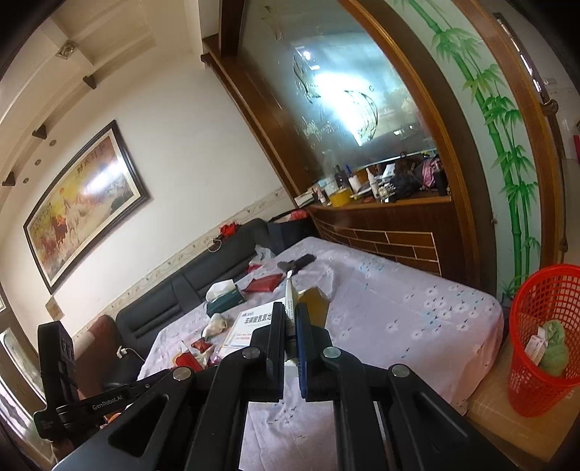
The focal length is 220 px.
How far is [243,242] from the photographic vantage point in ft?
6.03

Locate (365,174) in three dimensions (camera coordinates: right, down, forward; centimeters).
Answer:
(37.2, -36.1, 95.4)

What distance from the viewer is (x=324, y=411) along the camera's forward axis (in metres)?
0.26

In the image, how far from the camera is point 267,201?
2.05m

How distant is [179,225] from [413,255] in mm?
1894

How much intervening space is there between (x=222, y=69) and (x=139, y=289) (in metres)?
2.16

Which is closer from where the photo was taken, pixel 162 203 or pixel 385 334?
pixel 385 334

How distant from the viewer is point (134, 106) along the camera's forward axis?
60.75 inches

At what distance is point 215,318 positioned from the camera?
663 millimetres

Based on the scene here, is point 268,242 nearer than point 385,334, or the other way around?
point 385,334

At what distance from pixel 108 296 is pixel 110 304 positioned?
8.7cm

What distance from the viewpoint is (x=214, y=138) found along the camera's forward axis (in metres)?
1.82

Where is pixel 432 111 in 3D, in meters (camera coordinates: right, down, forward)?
(0.328, -0.314, 0.343)

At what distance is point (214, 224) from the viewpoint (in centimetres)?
198.1

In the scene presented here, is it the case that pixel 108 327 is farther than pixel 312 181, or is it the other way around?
pixel 108 327

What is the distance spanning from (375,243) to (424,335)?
0.62 metres

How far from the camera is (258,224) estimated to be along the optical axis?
6.194 ft

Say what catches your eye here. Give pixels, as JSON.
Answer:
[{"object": "basket", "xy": [543, 340]}]
